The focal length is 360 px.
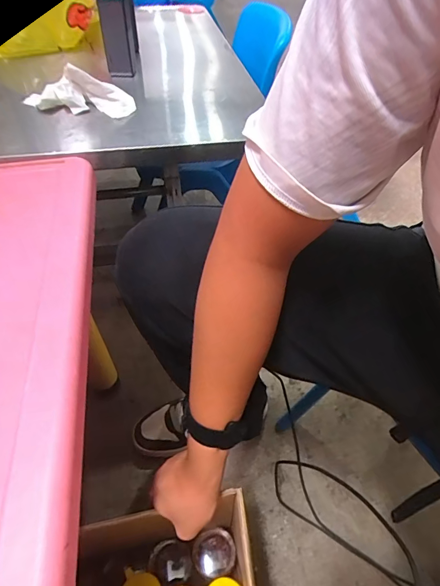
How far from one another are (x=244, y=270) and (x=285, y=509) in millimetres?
605

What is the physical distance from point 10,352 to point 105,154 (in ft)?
1.134

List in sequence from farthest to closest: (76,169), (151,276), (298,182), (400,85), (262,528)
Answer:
(262,528)
(76,169)
(151,276)
(298,182)
(400,85)

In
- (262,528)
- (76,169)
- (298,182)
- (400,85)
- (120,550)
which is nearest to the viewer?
(400,85)

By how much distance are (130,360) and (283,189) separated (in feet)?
2.479

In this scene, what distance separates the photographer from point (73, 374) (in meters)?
0.305

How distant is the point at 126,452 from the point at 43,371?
0.542 metres

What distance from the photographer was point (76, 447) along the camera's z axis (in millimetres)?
271

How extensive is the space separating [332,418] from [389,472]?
148mm

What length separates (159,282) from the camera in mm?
387

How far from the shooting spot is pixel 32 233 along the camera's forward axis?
42.4 centimetres

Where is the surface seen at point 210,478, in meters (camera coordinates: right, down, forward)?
(-0.010, 0.200, 0.389)

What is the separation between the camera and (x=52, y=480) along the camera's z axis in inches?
9.84

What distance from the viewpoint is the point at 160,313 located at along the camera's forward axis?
0.401 m

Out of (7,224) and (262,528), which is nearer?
(7,224)

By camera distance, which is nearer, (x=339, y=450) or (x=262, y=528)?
(x=262, y=528)

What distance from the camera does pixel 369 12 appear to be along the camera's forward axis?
0.583 feet

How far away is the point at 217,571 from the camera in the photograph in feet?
1.977

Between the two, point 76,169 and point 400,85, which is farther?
point 76,169

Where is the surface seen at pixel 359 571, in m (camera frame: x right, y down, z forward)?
(0.246, 0.492, 0.640)

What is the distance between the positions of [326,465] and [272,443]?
11.5 centimetres

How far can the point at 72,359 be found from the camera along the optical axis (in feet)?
1.022

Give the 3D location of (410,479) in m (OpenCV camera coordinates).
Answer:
(0.385, 0.377, 0.731)
